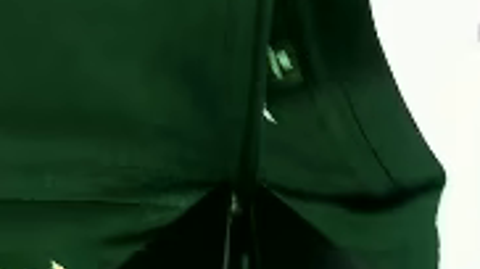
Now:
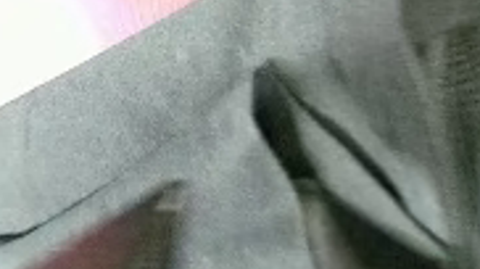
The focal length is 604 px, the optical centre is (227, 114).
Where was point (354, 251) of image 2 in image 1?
on the gripper
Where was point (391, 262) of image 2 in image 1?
on the gripper
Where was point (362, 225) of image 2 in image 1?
on the gripper
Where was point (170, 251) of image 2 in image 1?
on the gripper
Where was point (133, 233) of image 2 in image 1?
on the gripper
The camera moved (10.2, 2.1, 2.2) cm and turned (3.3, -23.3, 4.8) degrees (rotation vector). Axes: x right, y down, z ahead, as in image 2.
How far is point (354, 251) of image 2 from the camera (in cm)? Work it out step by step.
Match in image 1: it moves with the camera, so can't triangulate
Estimated depth ~ 11.9 cm
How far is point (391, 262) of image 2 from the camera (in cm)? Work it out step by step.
Match in image 1: it moves with the camera, so can't triangulate
Estimated depth ~ 11.5 cm
